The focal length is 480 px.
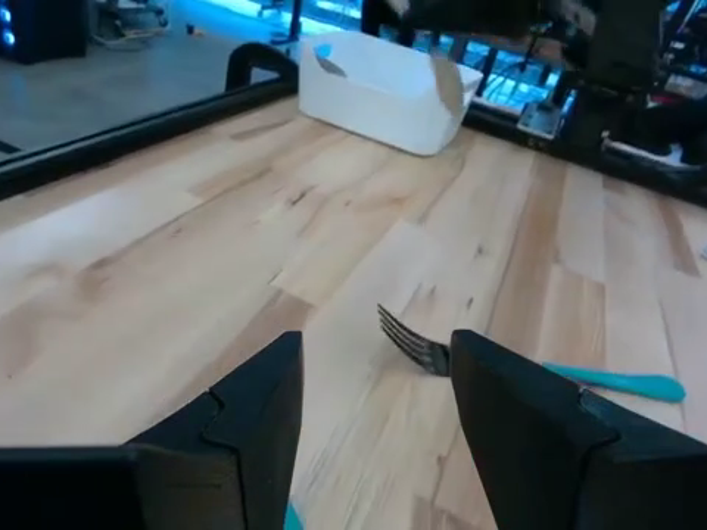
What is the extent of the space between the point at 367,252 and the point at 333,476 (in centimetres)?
18.4

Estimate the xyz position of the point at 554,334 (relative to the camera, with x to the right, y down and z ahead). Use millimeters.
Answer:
(135, 47, 327)

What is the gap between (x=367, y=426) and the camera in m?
0.234

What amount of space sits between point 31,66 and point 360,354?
330.5cm

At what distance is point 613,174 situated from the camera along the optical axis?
0.629 meters

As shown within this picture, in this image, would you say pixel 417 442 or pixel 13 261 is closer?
pixel 417 442

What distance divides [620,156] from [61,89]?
284.3 cm

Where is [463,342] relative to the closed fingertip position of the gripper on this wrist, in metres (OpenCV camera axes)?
(0.017, -0.004, -0.009)

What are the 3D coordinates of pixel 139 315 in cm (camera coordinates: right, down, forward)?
(-11.9, 2.8, 25.8)

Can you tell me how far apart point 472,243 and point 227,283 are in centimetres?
21.2

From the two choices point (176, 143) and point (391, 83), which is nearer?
point (176, 143)

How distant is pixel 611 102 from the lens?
0.607m

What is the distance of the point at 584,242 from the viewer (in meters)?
0.455

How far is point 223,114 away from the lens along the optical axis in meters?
0.508

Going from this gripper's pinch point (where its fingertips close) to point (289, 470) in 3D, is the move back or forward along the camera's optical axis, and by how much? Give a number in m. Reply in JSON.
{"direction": "back", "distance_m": 0.022}

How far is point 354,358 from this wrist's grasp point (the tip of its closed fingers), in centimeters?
16.3

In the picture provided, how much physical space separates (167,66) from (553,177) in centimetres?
325.5

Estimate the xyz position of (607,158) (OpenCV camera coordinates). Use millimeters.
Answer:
(327, -137, 626)

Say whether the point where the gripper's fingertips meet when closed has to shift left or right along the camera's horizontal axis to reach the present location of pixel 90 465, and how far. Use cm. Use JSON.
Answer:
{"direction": "left", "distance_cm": 2.5}

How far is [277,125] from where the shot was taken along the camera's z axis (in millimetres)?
529

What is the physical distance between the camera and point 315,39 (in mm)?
575

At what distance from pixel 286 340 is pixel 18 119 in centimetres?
266.7

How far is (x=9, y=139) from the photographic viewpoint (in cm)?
199.9

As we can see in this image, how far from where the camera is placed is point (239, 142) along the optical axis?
0.472m

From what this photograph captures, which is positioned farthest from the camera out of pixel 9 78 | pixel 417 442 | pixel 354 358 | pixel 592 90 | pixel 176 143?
pixel 9 78

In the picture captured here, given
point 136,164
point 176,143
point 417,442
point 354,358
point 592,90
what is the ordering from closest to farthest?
point 417,442
point 354,358
point 136,164
point 176,143
point 592,90

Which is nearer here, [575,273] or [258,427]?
[258,427]
